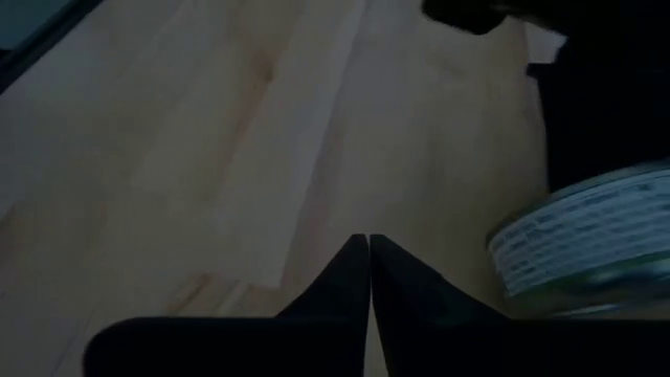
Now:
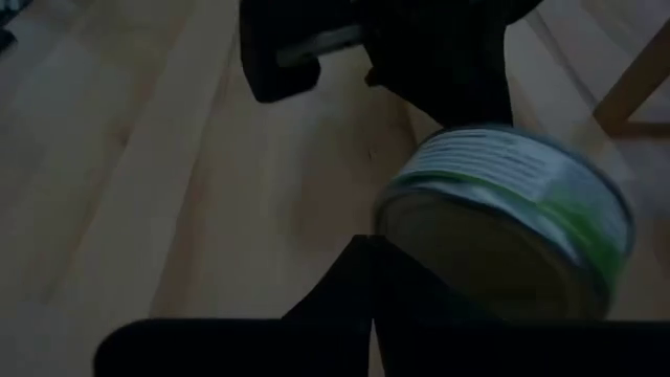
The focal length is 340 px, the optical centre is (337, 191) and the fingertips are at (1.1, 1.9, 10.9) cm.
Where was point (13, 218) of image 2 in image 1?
[176, 128]
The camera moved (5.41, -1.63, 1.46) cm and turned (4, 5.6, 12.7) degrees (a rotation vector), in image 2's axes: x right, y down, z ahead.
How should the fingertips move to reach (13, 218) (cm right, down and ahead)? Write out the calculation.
Same point in image 1: (176, 128)
Lens distortion: small
With the camera's turn undone = (176, 128) rotated by (-4, -5.6, -12.7) degrees = (127, 192)
Disparity in x = 127 − 13 = 114 px
Pixels from centre = 127 − 337 = -210 px
Depth = (focal length × move right − pixels from centre × move ahead) ÷ disparity = (340 × 5.41 − (-210) × 1.46) ÷ 114 = (1839.4 − (-306.6)) ÷ 114 = 2146 ÷ 114 = 18.8 cm
Right of the camera ≈ -18.2 cm
Down from the camera ≈ 1.5 cm
Offset = (right, down, depth) − fingertips = (-18.2, 1.5, 18.8) − (1.1, 1.9, 10.9) = (-19.3, -0.4, 7.9) cm
Would closing now pinch that exact spot? no
